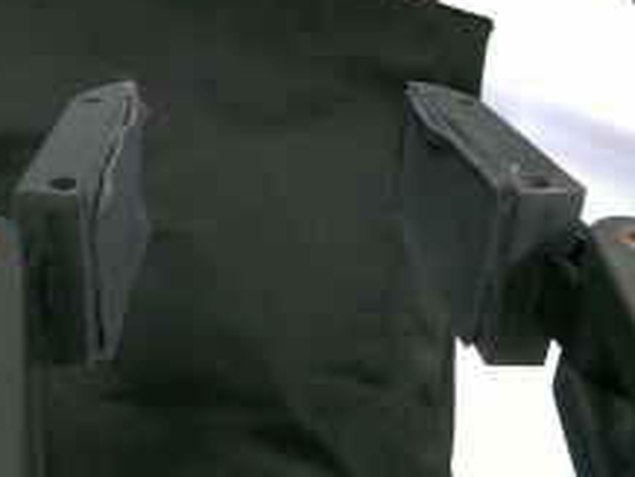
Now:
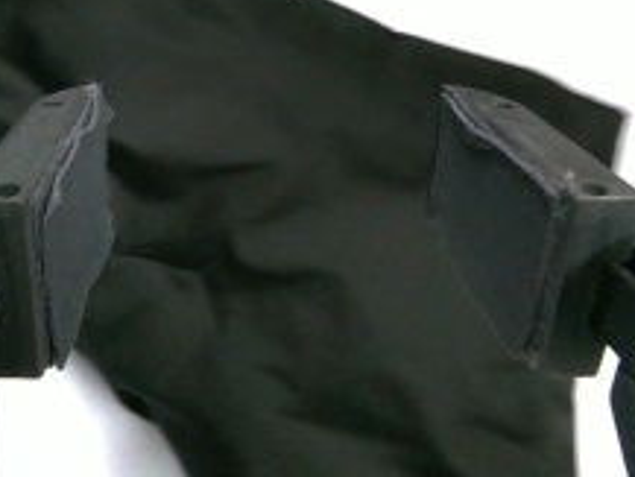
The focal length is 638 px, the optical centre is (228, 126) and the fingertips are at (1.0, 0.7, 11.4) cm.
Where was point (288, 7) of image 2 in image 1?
out of view
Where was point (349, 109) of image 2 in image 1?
[215, 51]
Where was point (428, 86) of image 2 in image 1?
[298, 15]
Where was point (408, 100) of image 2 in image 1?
[276, 35]
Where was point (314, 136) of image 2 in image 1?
[178, 85]
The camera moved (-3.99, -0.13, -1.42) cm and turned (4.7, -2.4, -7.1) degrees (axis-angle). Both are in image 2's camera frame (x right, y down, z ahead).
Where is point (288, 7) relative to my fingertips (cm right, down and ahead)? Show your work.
Match in image 1: out of view, so can't triangulate
Estimated depth ≈ 27.3 cm
Right of the camera = (x - centre x) * depth / focal length = (288 - 228) * 27.3 / 638 = 2.6 cm
Down from the camera = (y - centre y) * depth / focal length = (7 - 126) * 27.3 / 638 = -5.1 cm
From the fingertips = (right, down, depth) - fingertips = (2.6, -5.1, 27.3) - (1.0, 0.7, 11.4) = (1.6, -5.8, 15.9) cm
Between the fingers? no
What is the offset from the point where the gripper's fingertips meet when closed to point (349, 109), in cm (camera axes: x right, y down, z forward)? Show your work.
Match in image 1: (215, 51)
Lens distortion: small
Corrected for the turn = (215, 51) rotated by (-4.7, 2.4, 7.1) degrees = (248, 104)
Shift in x = 248 - 349 = -101 px
Pixels from centre = 248 - 228 = 20 px
Depth = (focal length * move right - pixels from centre * move ahead) / shift = (638 * (-3.99) - 20 * (-1.42)) / (-101) = (-2545.62 - (-28.4)) / (-101) = -2517.22 / (-101) = 24.9 cm
Right of the camera = (x - centre x) * depth / focal length = (349 - 228) * 24.9 / 638 = 4.7 cm
Down from the camera = (y - centre y) * depth / focal length = (109 - 126) * 24.9 / 638 = -0.7 cm
From the fingertips = (right, down, depth) - fingertips = (4.7, -0.7, 24.9) - (1.0, 0.7, 11.4) = (3.7, -1.4, 13.5) cm
Between the fingers? no
